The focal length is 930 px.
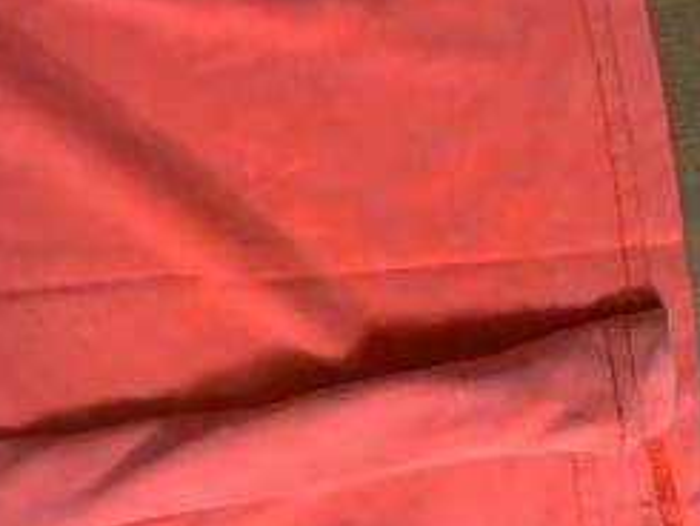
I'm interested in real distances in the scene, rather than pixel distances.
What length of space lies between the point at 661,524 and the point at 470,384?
0.079m

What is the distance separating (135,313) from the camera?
12.74 inches

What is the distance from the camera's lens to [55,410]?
1.110 ft

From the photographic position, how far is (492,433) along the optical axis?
0.281 meters

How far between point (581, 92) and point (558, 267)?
53 millimetres

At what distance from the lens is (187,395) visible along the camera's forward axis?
0.324 meters

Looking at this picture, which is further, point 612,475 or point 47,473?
point 47,473

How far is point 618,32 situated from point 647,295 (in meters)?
0.079

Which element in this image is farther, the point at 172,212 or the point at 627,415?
the point at 172,212

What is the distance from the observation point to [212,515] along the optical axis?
330mm

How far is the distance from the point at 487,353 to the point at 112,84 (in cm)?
14.8

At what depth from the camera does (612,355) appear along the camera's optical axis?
269mm

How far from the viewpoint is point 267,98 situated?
30.0cm

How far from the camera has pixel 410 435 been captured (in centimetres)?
28.9

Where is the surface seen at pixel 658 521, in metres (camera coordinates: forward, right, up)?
(0.286, 0.100, -0.084)

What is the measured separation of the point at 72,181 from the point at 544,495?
187mm

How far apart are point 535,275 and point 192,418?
0.125 metres

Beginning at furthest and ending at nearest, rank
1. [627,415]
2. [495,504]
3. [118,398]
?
[118,398]
[495,504]
[627,415]

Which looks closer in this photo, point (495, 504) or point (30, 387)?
point (495, 504)

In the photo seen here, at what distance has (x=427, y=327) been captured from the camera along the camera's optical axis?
0.298 metres

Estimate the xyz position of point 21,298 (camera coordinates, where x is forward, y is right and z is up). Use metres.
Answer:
(0.334, -0.111, -0.013)

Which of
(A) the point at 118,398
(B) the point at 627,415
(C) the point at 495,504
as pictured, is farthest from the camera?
(A) the point at 118,398

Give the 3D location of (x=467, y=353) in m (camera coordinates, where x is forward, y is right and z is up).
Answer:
(0.296, 0.038, -0.029)
